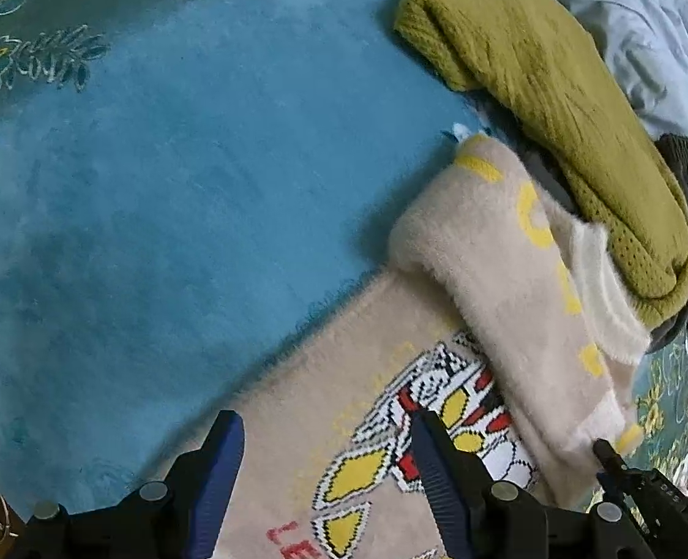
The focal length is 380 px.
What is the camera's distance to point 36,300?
190mm

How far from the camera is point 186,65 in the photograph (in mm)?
234

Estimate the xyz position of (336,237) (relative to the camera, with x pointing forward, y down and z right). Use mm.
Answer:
(252, -28, -5)

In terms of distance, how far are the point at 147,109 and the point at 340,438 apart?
10.24 inches

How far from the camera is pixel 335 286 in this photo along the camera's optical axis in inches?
9.67

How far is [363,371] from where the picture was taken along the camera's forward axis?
0.23 m

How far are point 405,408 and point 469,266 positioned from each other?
0.327ft

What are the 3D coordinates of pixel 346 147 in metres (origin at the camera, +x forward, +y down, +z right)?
(0.267, -0.098, 0.002)

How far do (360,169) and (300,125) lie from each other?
0.06m

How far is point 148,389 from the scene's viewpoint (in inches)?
8.15

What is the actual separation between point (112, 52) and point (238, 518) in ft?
1.15

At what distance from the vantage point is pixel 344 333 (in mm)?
233

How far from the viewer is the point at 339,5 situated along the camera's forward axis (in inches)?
11.09

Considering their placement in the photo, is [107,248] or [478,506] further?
[107,248]

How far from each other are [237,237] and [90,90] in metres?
0.17

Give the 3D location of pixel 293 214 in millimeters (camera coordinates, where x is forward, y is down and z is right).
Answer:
(248, -44, -33)

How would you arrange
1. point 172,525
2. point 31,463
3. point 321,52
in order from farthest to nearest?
1. point 321,52
2. point 31,463
3. point 172,525

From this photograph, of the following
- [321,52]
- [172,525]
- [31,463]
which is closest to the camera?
[172,525]

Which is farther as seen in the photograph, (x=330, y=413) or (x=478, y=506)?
(x=330, y=413)

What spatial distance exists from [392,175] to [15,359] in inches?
11.95

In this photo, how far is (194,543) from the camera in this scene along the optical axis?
5.7 centimetres

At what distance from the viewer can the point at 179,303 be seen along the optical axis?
0.22 meters

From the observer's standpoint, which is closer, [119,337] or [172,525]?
[172,525]
